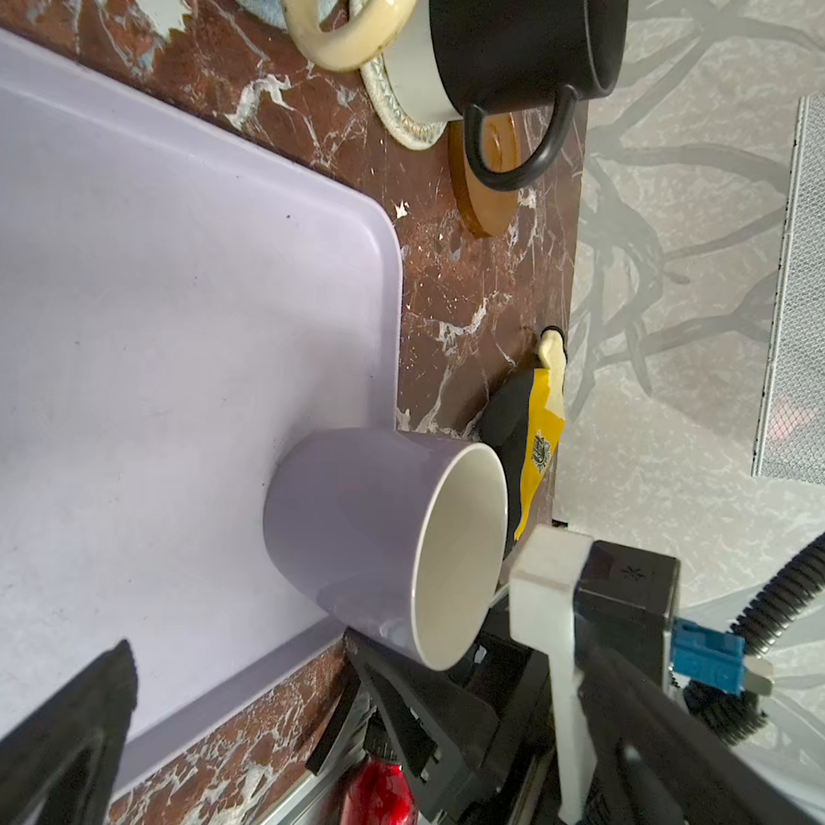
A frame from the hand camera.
In tool coordinates, the vertical delta from the gripper's pointing axis to the black cup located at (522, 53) is 12.9cm up.
I need to move sideways to line up with the black cup, and the move is 7.8cm to the right.
Along the camera's viewing axis, the black cup is 20.9cm out.
